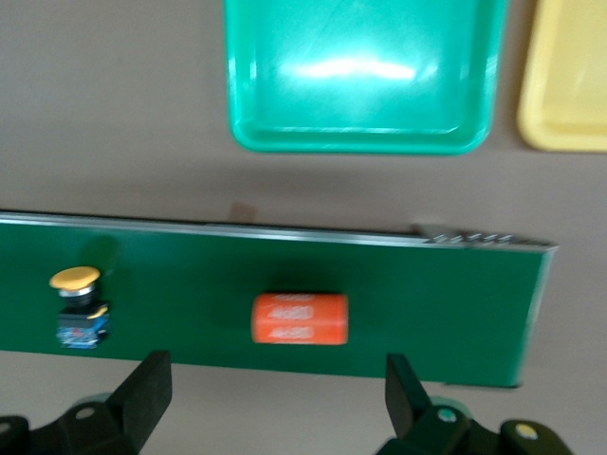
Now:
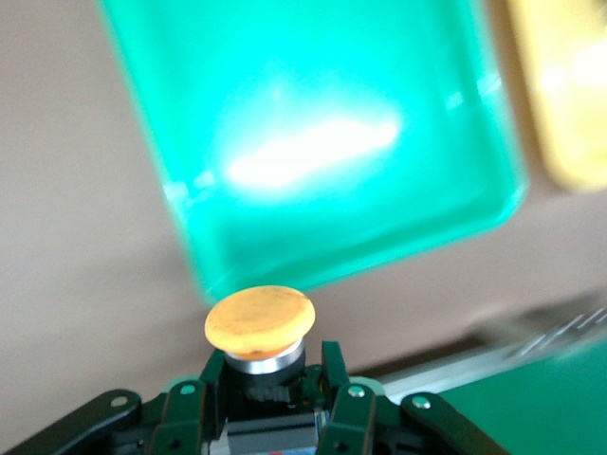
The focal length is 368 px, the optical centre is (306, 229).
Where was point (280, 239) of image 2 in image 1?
[294, 111]
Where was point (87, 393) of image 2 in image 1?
[127, 178]
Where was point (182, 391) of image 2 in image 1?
on the gripper
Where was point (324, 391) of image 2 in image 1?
on the gripper
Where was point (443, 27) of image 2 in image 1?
out of view
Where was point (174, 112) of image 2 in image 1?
out of view
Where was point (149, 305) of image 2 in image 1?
[185, 129]
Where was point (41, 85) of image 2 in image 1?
out of view
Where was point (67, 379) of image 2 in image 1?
[116, 163]
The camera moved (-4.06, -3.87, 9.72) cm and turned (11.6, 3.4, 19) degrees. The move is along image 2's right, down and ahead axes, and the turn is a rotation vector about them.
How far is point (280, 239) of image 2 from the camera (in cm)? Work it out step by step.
In image 1: (294, 111)
Lens distortion: small
Corrected for the turn = (294, 111) rotated by (-11.6, -3.4, -19) degrees = (249, 201)
Shift in y = 201 − 239 = -38 px
Pixels from centre = 201 − 229 = -28 px
Depth = (focal length × move down − pixels from centre × move ahead) / shift = (368 × (-3.87) − (-28) × 9.72) / (-38) = (-1424.16 − (-272.16)) / (-38) = -1152 / (-38) = 30.3 cm
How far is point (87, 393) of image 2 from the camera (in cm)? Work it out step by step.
In image 1: (127, 178)
Lens distortion: small
Corrected for the turn = (127, 178) rotated by (-11.6, -3.4, -19) degrees = (103, 318)
Shift in y = 318 − 393 = -75 px
Pixels from centre = 318 − 229 = 89 px
Depth = (focal length × move down − pixels from centre × move ahead) / shift = (368 × (-3.87) − 89 × 9.72) / (-75) = (-1424.16 − 865.08) / (-75) = -2289.24 / (-75) = 30.5 cm
